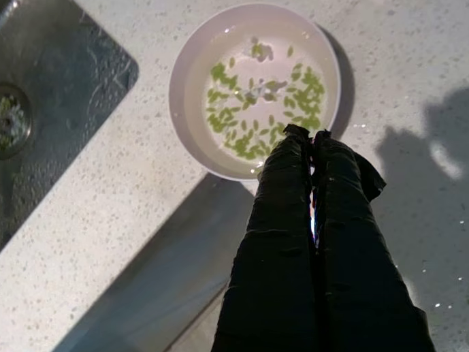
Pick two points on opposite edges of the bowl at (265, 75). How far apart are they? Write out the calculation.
Actual size ≈ 12.3 cm
Opposite edges: (178, 135), (324, 35)
Size in pixels = sqrt((324 - 178)^2 + (135 - 35)^2) = 177 px
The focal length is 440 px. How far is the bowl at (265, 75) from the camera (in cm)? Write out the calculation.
Distance from the camera = focal length * actual size / size in pixels = 440 * 12.3 / 177 = 30.6 cm
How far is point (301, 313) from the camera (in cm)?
7.7
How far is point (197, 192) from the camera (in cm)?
36.9
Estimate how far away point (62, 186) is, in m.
0.39
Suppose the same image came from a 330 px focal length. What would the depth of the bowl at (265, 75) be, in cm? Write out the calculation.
Distance from the camera = focal length * actual size / size in pixels = 330 * 12.3 / 177 = 22.9 cm
